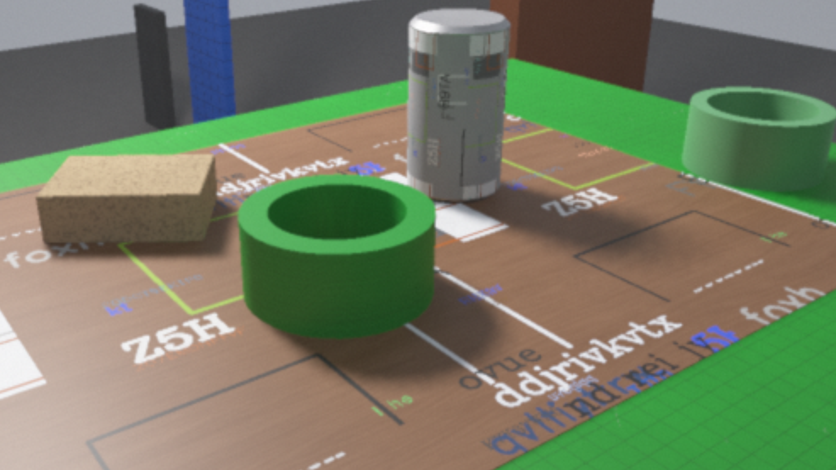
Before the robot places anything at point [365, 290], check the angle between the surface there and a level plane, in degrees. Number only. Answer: 90
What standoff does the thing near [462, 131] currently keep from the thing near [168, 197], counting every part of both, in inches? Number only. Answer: 5.3
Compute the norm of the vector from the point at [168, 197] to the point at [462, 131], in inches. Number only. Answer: 7.7
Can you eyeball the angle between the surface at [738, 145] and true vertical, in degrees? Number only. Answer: 0
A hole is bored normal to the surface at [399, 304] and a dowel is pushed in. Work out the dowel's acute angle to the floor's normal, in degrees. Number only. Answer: 90
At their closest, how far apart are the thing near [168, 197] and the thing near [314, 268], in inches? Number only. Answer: 2.1
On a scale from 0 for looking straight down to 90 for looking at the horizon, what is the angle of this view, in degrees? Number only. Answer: 65
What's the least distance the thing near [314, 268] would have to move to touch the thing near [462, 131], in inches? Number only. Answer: 3.2
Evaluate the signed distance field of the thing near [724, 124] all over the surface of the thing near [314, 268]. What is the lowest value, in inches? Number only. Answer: 10.2
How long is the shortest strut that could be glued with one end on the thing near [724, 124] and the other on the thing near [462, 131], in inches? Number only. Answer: 5.9
